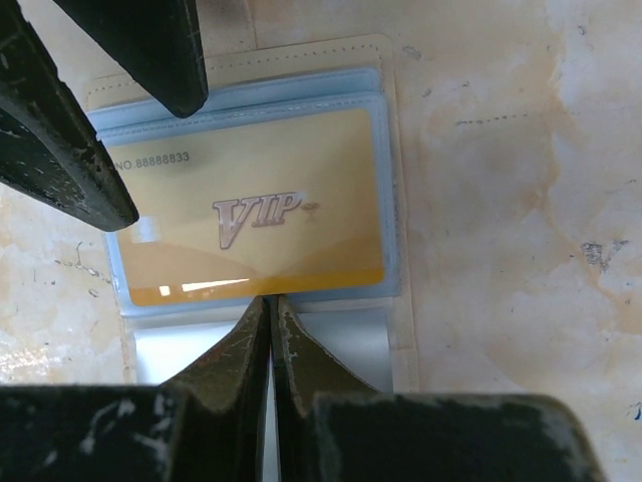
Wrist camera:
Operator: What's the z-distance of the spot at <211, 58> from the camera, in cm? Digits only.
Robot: 13.9
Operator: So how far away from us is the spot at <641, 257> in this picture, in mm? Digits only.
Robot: 146
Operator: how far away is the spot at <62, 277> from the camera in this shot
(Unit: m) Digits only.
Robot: 0.153
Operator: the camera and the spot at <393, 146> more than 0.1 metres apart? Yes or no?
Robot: Yes.
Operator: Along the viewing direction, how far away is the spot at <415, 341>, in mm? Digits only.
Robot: 153
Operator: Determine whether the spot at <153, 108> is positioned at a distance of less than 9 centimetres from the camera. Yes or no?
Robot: No.
